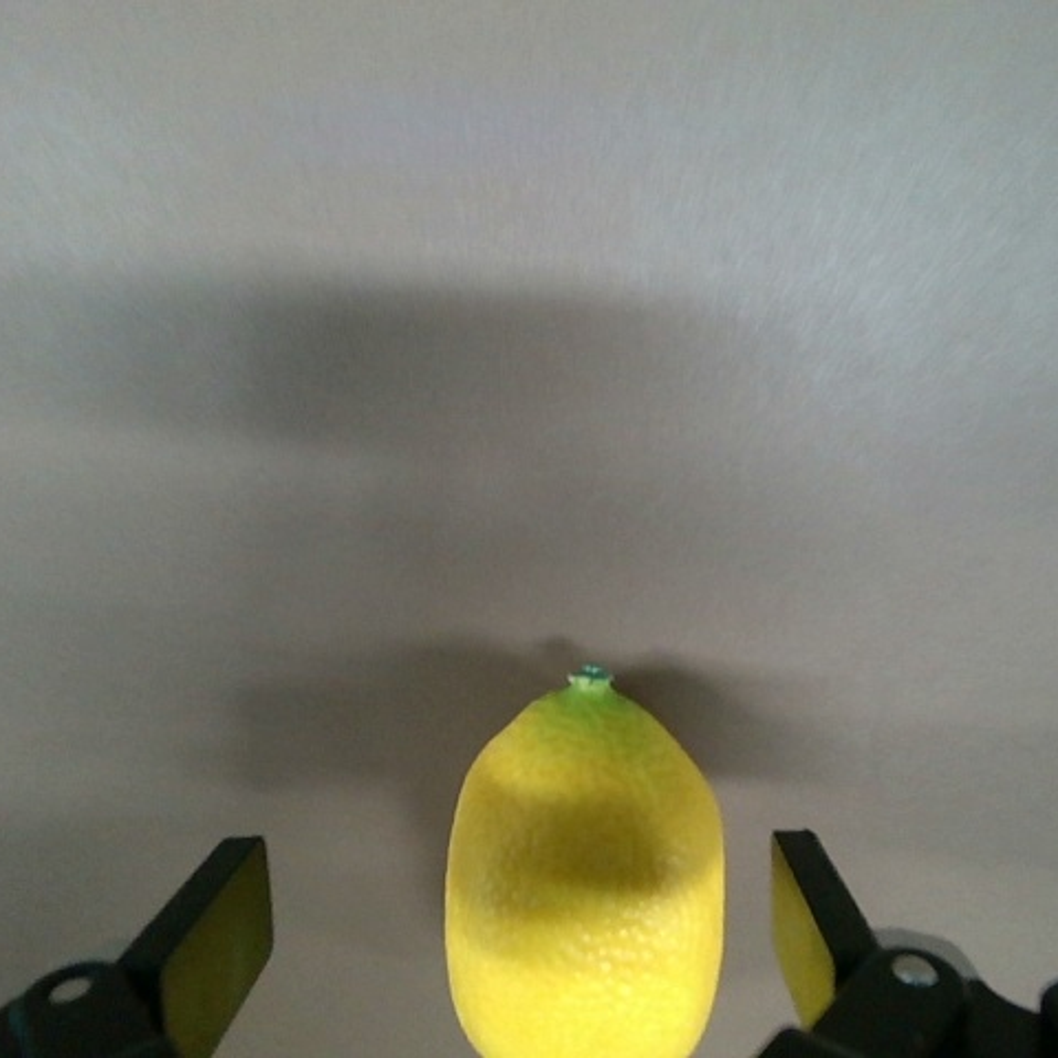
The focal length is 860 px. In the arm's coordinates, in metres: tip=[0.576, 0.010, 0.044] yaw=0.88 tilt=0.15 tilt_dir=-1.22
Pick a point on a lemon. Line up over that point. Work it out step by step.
Lemon: at (585, 865)
Where the gripper would land: (522, 843)
Error right in the image ≈ 0.013 m
Error up in the image ≈ 0.004 m
Image right, in the arm's axes = (cos(yaw), sin(yaw)) = (cos(0.88), sin(0.88)) = (0.637, 0.771)
Image up, in the arm's axes = (-sin(yaw), cos(yaw)) = (-0.771, 0.637)
Move = error right * image right + error up * image up = 0.013 * (0.637, 0.771) + 0.004 * (-0.771, 0.637) = (0.005, 0.013) m
Target = tip + move = (0.576, 0.010) + (0.005, 0.013) = (0.581, 0.023) m
Length of the move = sqrt(0.005^2 + 0.013^2) = 0.014 m
Lined up already (within 0.02 m)? 0.014 < 0.02, so yes
